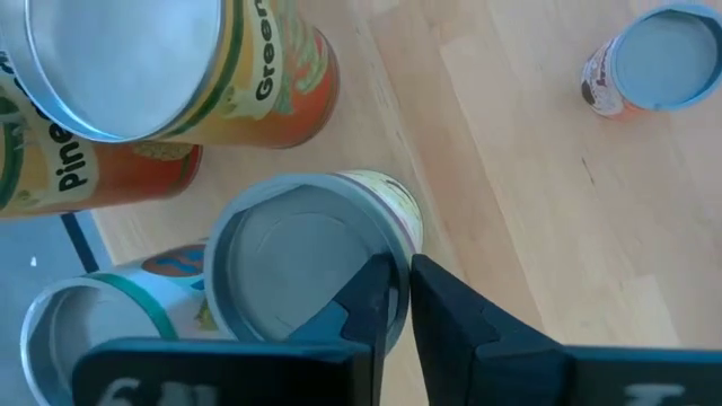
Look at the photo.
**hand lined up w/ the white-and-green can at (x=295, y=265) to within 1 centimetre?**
nope

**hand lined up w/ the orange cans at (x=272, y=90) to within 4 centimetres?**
nope

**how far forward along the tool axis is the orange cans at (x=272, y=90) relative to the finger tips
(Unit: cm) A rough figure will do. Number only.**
3

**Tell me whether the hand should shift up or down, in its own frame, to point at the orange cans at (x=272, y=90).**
up

